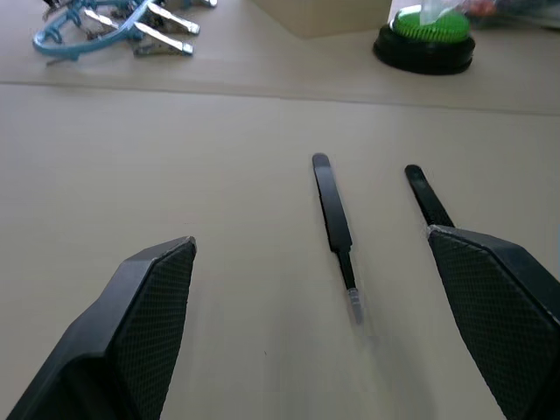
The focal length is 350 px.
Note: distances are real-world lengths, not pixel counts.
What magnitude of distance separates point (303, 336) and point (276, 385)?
23 mm

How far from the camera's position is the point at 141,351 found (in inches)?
2.52

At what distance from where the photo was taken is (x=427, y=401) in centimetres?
12.7

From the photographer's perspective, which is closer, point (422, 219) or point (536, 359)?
point (536, 359)

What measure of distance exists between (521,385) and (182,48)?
0.36 meters

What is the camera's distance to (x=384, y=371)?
137 millimetres

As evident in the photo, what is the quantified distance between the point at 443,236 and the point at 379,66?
31.6 centimetres

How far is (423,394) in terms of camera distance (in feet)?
0.42

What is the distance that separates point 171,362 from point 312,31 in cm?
36.7

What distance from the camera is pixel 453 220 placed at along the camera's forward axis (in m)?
0.20

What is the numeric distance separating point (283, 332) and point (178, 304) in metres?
0.07

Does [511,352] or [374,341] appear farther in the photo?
[374,341]

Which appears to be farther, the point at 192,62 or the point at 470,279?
the point at 192,62

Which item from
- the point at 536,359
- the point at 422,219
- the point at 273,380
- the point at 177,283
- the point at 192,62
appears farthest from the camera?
the point at 192,62

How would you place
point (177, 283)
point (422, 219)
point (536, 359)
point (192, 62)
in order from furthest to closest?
point (192, 62), point (422, 219), point (177, 283), point (536, 359)

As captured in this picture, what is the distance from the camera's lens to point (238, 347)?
0.14 metres

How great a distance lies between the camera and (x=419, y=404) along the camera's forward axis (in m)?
0.13

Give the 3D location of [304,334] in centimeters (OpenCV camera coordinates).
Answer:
(1.0, 5.4, 14.7)

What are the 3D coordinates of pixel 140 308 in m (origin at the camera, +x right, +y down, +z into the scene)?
(-0.026, 0.019, 0.064)

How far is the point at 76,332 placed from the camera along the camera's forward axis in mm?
59

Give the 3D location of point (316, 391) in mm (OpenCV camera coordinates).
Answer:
(14, 70, 131)

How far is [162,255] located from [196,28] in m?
0.37

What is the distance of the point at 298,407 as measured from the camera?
127 mm
